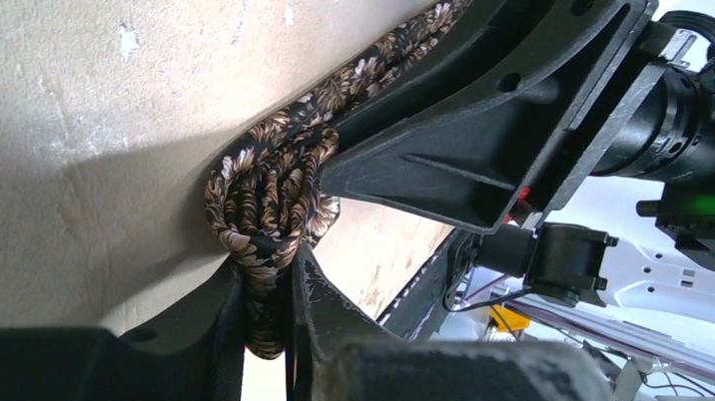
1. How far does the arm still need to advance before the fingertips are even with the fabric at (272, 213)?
~9mm.
